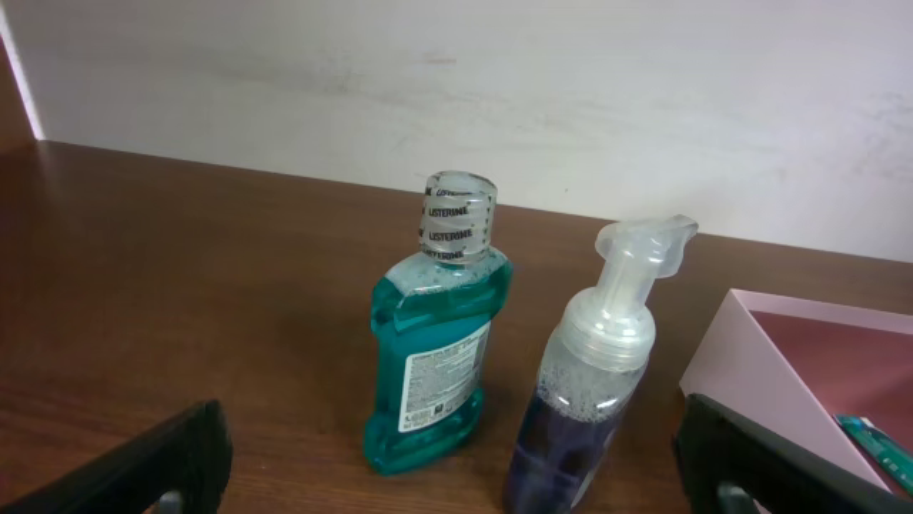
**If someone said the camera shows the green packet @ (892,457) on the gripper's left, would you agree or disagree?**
disagree

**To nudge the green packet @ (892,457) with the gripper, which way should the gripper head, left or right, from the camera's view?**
right

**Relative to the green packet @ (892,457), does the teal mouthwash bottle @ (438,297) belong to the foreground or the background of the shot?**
the foreground

